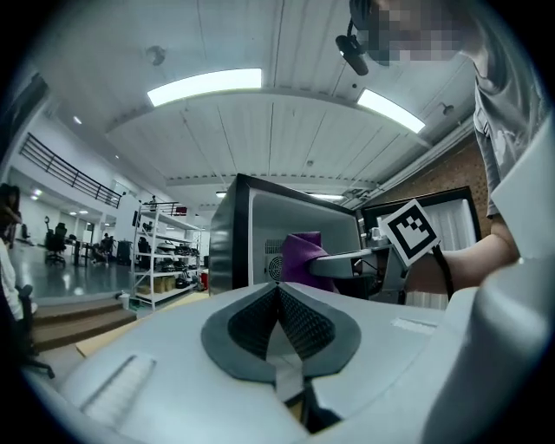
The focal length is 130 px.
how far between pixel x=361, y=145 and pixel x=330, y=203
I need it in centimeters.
252.1 cm.
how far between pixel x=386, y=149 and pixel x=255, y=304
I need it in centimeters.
318.7 cm.
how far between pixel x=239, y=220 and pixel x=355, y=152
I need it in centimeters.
283.4 cm.
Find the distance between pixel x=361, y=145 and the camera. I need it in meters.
1.953 m.
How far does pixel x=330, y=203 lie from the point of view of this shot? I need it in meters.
0.324 m.
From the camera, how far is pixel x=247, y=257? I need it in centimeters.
17.3 cm.
